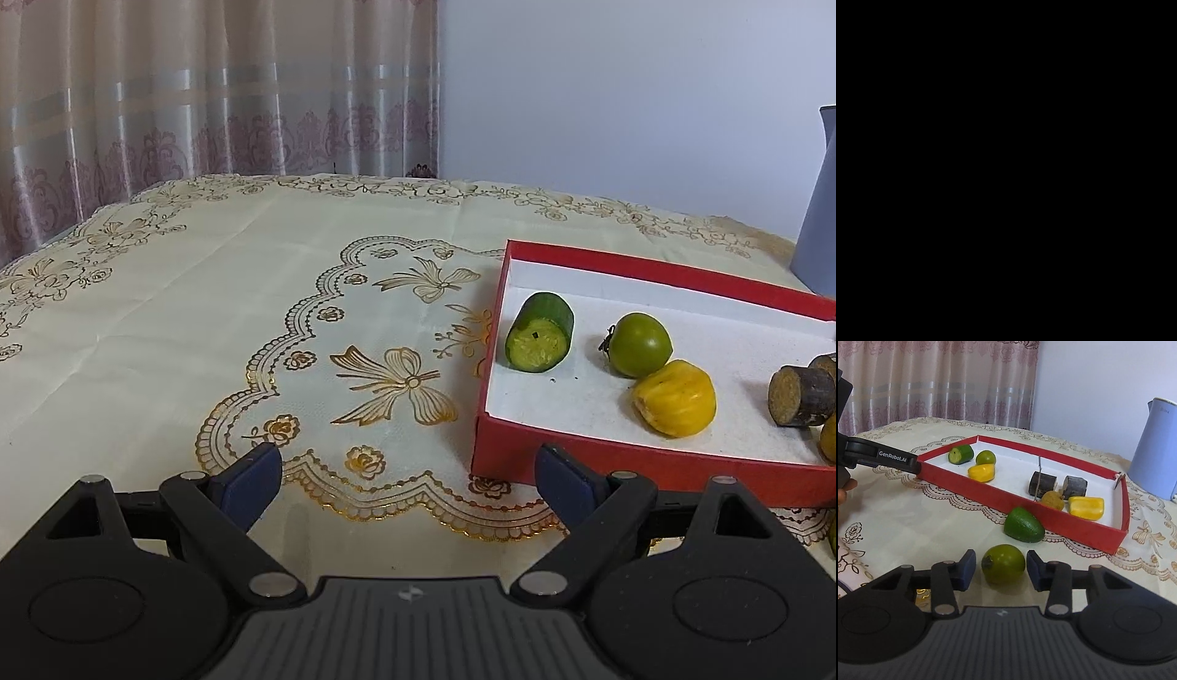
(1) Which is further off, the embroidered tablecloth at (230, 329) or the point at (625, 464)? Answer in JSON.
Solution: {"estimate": "embroidered tablecloth at (230, 329)"}
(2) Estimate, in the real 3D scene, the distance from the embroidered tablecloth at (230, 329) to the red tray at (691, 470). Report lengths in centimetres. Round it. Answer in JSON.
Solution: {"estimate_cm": 26}
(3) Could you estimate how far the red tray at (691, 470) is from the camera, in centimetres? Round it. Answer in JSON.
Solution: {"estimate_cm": 15}
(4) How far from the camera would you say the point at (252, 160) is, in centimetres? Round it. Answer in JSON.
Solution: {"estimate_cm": 87}
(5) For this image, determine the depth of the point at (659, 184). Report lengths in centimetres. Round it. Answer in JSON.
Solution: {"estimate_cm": 98}
